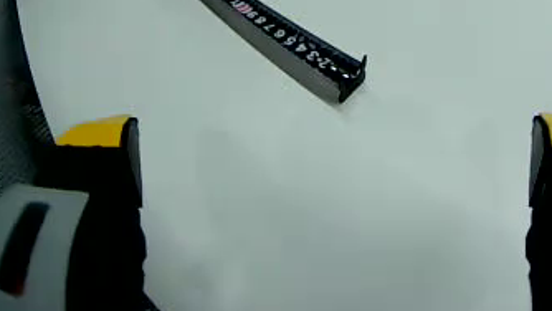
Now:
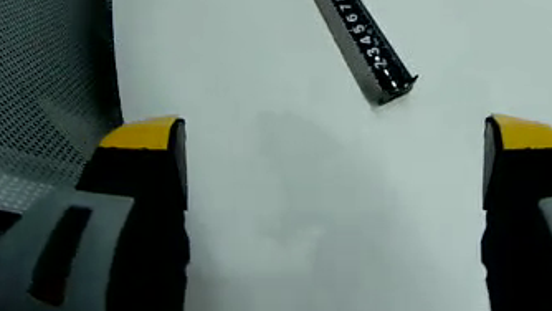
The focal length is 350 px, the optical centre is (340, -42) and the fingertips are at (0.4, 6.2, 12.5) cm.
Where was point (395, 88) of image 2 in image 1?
[349, 78]
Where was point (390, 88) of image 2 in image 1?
[345, 80]
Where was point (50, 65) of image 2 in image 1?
out of view
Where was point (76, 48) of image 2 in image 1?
[11, 154]
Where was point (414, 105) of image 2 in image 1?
[373, 89]
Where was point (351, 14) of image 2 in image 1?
[277, 30]
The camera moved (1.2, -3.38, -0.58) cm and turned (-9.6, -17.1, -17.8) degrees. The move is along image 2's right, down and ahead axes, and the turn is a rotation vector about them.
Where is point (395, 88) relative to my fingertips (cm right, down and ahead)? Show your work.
Same point in image 1: (349, 78)
Lens distortion: small
Without the rotation = (349, 78) rotated by (9.6, 17.1, 17.8) degrees = (424, 32)
Disparity in y = 32 - 88 = -56 px
Pixels from centre = 32 - (-42) = 74 px
Depth = (focal length × move down - pixels from centre × move ahead) / disparity = (350 × (-3.38) - 74 × (-0.58)) / (-56) = (-1183 - (-42.92)) / (-56) = -1140.08 / (-56) = 20.4 cm
Right of the camera ≈ 3.4 cm
Down from the camera ≈ 8.0 cm
Offset = (right, down, depth) - fingertips = (3.4, 8.0, 20.4) - (0.4, 6.2, 12.5) = (3.0, 1.8, 7.9) cm
Between the fingers? no
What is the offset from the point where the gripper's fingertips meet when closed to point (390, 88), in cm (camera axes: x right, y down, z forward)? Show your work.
Same point in image 1: (345, 80)
Lens distortion: small
Without the rotation = (345, 80) rotated by (9.6, 17.1, 17.8) degrees = (420, 33)
Disparity in y = 33 - 88 = -55 px
Pixels from centre = 33 - (-42) = 75 px
Depth = (focal length × move down - pixels from centre × move ahead) / disparity = (350 × (-3.38) - 75 × (-0.58)) / (-55) = (-1183 - (-43.5)) / (-55) = -1139.5 / (-55) = 20.7 cm
Right of the camera ≈ 3.1 cm
Down from the camera ≈ 8.1 cm
Offset = (right, down, depth) - fingertips = (3.1, 8.1, 20.7) - (0.4, 6.2, 12.5) = (2.7, 1.9, 8.2) cm
Between the fingers? no
